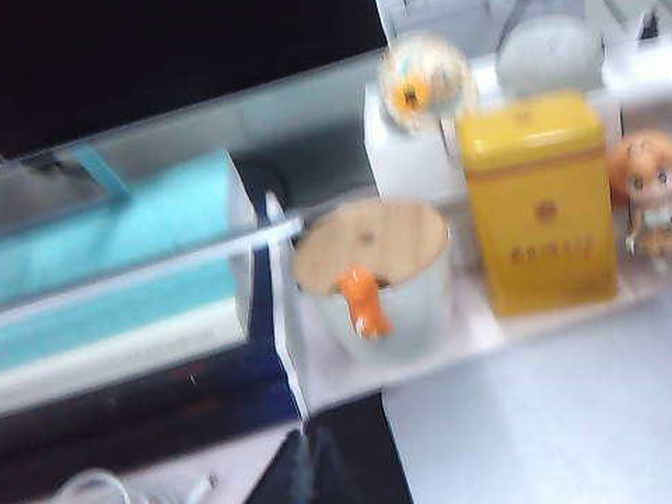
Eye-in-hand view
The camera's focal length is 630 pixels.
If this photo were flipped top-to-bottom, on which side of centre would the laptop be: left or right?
right
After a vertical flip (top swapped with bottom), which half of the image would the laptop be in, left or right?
right
